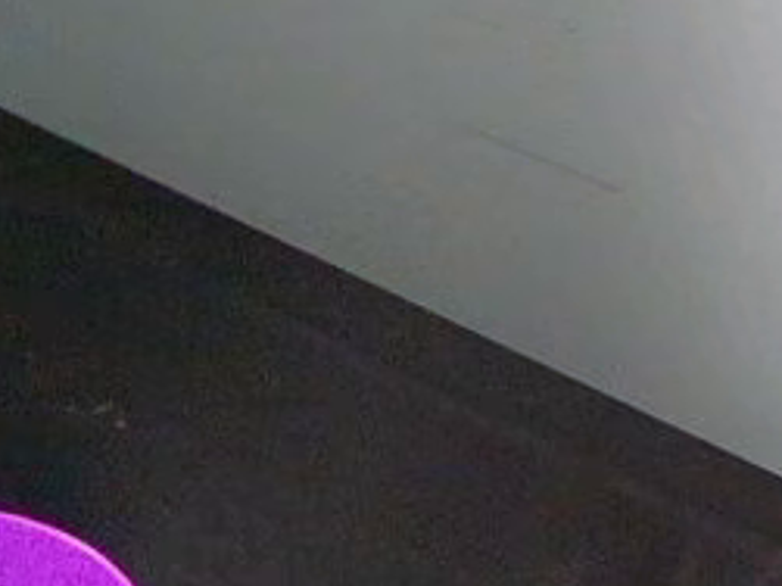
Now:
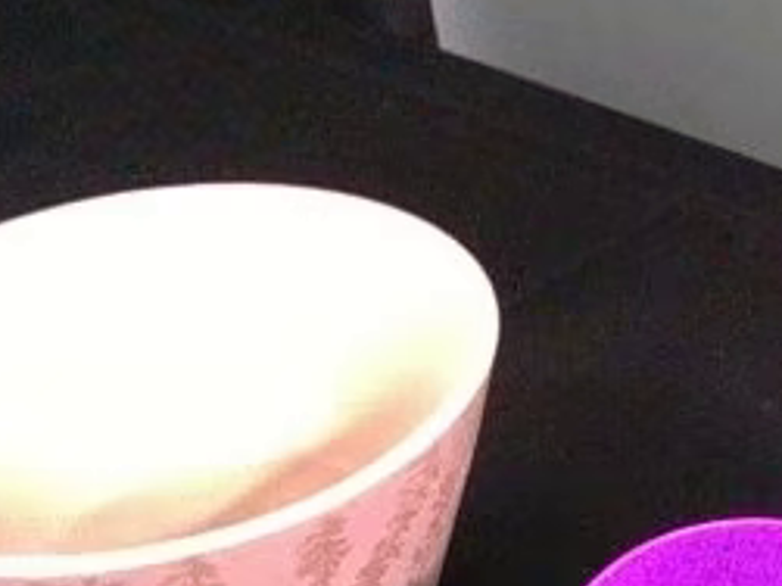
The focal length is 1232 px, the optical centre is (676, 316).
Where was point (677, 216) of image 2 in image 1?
[17, 212]
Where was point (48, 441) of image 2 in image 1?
out of view
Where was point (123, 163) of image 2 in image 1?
out of view
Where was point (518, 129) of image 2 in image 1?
out of view
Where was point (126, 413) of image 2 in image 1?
out of view
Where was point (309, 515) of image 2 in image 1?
out of view
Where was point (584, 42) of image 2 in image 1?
out of view
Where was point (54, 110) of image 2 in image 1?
out of view
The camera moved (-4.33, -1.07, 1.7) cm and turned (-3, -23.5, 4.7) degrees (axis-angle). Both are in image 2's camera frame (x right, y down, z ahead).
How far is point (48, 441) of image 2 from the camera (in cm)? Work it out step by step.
In image 1: out of view, so can't triangulate
Depth ≈ 28.7 cm
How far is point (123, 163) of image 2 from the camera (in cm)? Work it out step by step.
In image 1: out of view, so can't triangulate
Depth ≈ 47.8 cm
